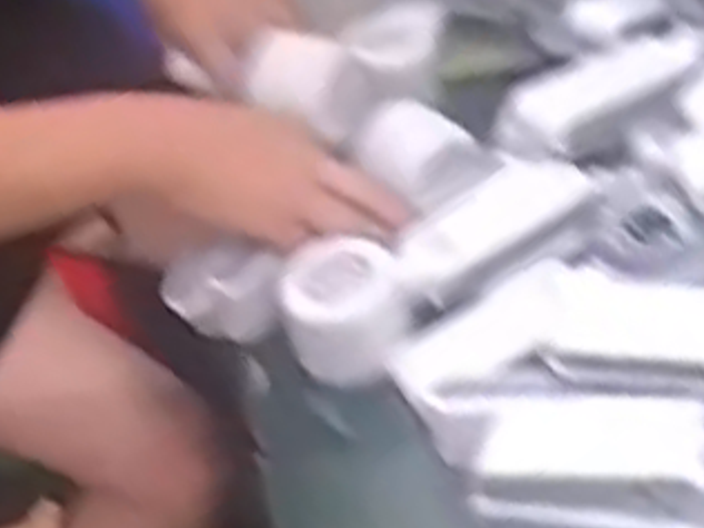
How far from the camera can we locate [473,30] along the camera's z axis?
85.4 centimetres

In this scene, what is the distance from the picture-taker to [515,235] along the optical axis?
2.239 ft

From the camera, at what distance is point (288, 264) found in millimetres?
682

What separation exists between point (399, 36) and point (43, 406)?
34.9cm

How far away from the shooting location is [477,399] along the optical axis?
0.613 meters

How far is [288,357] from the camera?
699 mm

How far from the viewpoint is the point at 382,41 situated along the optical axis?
846 millimetres

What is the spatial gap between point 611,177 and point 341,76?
14.5cm

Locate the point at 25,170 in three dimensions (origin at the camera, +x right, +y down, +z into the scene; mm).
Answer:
(-149, -43, 662)

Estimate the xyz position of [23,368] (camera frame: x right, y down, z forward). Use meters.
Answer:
(-0.215, 0.069, 0.947)

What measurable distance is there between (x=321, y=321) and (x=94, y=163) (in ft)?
0.433

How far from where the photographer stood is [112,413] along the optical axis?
93.1 cm

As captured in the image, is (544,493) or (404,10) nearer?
(544,493)

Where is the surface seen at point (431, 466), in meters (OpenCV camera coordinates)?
(0.035, 0.090, 0.630)

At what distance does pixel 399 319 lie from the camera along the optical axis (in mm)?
667

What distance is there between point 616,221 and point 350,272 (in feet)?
0.440

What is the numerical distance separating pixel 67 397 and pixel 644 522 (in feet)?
1.668

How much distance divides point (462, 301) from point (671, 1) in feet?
0.656

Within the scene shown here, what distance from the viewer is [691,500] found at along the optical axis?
54.1 centimetres
